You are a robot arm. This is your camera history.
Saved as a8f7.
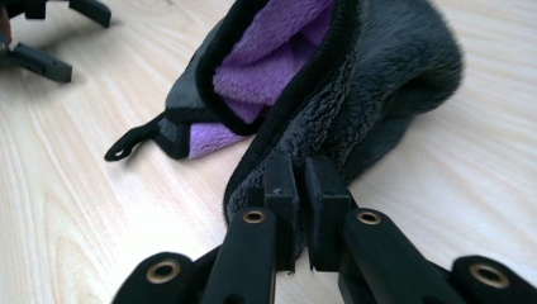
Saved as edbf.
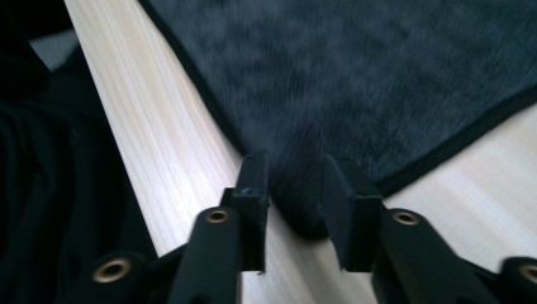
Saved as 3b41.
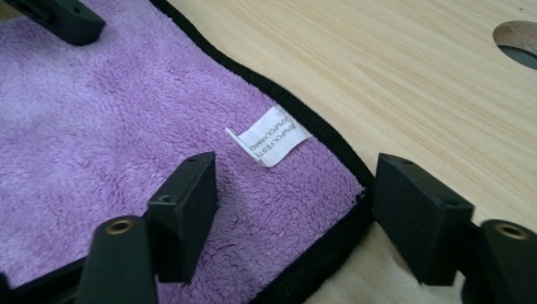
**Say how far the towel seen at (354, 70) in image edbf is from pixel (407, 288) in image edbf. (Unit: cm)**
14.4 centimeters

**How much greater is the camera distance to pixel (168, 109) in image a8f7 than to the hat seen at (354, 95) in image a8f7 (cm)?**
8.0 centimeters

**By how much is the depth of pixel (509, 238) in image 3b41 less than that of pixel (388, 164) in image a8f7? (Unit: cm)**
10.0 centimeters

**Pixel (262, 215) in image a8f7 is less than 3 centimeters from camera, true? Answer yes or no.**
No

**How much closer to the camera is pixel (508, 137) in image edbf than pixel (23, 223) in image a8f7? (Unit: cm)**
3.9 centimeters

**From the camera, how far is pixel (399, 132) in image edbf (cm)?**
14.8 centimeters

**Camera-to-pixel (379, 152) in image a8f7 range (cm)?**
15.4 centimeters

